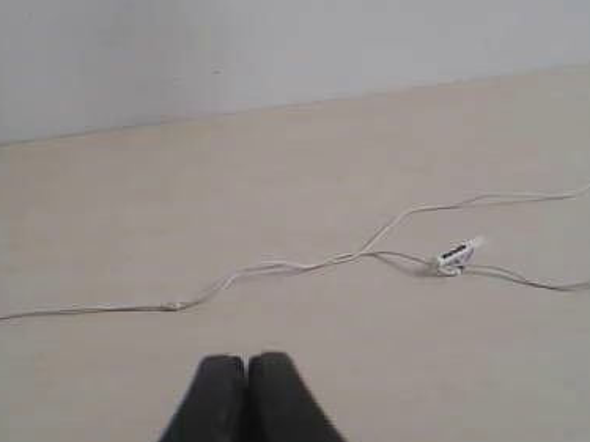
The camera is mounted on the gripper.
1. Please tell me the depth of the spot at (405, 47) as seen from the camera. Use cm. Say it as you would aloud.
sixty-eight centimetres
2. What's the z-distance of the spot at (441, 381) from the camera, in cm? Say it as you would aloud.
forty centimetres
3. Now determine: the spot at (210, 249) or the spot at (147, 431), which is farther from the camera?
the spot at (210, 249)
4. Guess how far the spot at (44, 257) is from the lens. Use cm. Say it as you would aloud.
fifty-six centimetres
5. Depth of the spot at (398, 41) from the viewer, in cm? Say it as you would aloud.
sixty-eight centimetres
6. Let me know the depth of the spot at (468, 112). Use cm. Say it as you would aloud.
sixty-five centimetres
